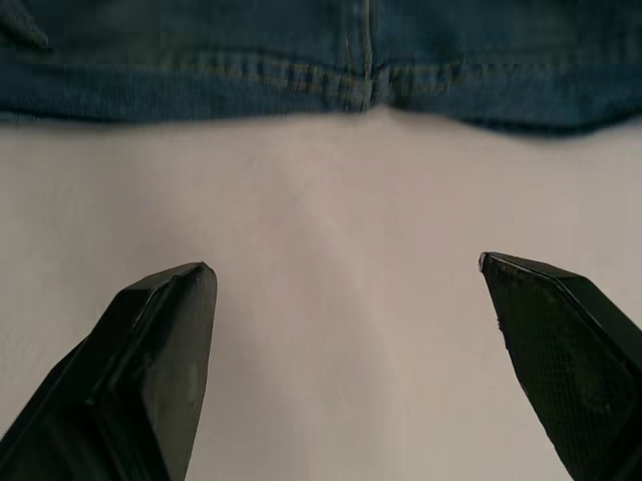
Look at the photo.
What distance is the surface at 273,232 from the camera at? I need it in centimeters.
Answer:
About 20.8 cm.
How far is it from the surface at 301,200 over to the surface at 335,97? I need it in centimeters.
Answer:
About 6.1 cm.
Distance, the surface at 272,71 to the surface at 340,374? I need it in centimeters.
Answer:
About 16.5 cm.
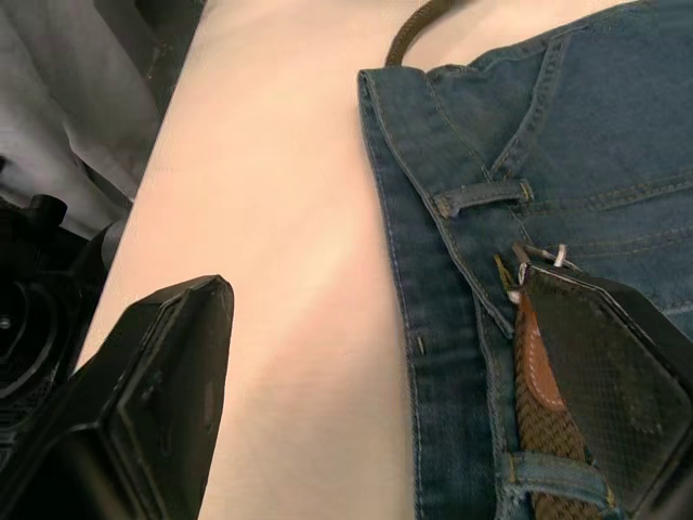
What distance is the surface at 175,499 from the camera at? I need it in centimeters.
Answer:
About 6.3 cm.
How far is it from the surface at 203,408 over to the surface at 567,286? I need it in centimeters.
Answer:
About 7.1 cm.
Distance, the surface at 140,251 to the surface at 637,155? I need it in centimeters.
Answer:
About 26.3 cm.
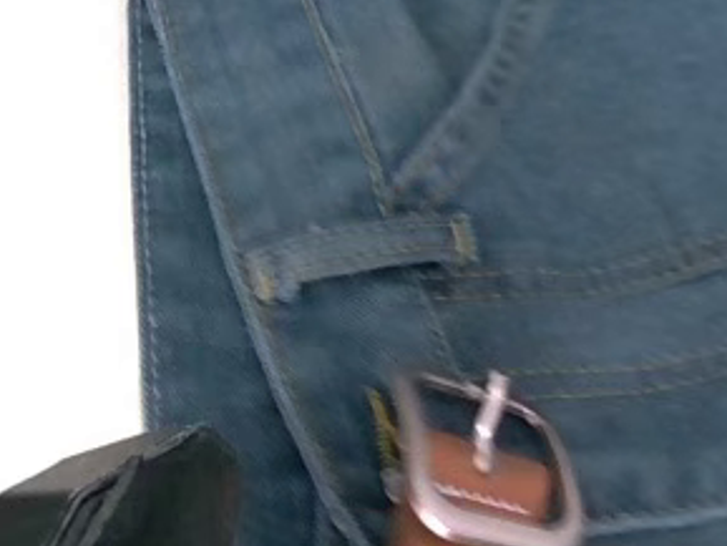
What distance is the surface at 71,195 from the camera at? I need it in centimeters.
Answer:
About 19.6 cm.
How far is it from the surface at 71,195 over to the surface at 690,169? I need it in centimeters.
Answer:
About 12.2 cm.
Distance, the surface at 164,471 to the surface at 280,192? I need it in centimeters.
Answer:
About 10.5 cm.
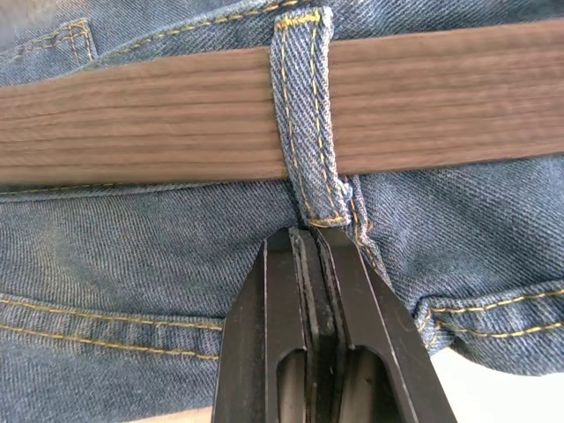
What distance is the surface at 177,69 from the camera at? I need it in centimeters.
Answer:
About 8.9 cm.
How far is it from the surface at 241,326 over to the surface at 191,82? I need it in centimeters.
Answer:
About 6.2 cm.
Distance, the surface at 363,191 to the surface at 145,83? I need it in centimeters.
Answer:
About 6.5 cm.
